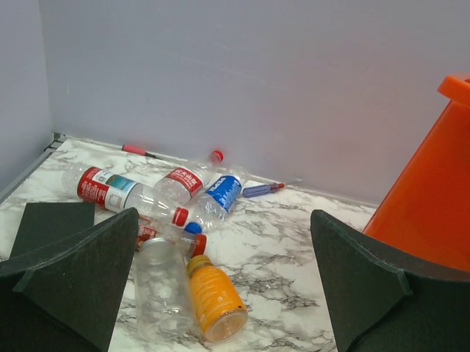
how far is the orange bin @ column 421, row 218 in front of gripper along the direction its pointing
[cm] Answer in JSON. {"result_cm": 11.2}
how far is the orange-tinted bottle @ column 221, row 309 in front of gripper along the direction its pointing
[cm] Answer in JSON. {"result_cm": 2.5}
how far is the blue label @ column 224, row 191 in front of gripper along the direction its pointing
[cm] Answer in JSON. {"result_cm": 27.8}
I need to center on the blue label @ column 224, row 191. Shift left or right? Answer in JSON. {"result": "left"}
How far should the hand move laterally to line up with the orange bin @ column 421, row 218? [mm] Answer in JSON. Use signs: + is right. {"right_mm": 240}
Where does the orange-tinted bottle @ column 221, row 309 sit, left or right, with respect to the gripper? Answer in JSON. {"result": "left"}
